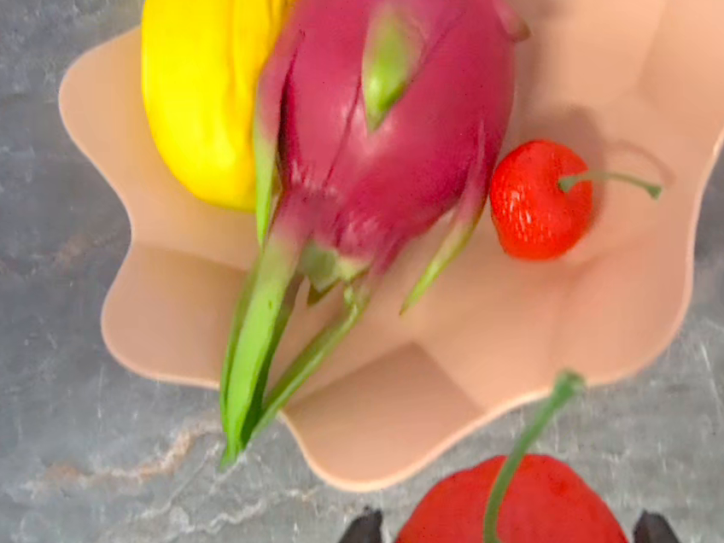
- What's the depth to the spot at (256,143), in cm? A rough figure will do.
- The depth is 20 cm.
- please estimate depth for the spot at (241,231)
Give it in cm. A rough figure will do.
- That's 25 cm.
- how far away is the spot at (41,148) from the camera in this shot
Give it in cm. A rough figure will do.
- Somewhere near 36 cm.
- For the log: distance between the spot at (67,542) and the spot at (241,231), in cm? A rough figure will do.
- I'd say 16 cm.
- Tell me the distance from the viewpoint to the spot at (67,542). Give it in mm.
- The camera is 312 mm from the spot at (67,542).
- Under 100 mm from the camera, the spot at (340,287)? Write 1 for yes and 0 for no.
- 0
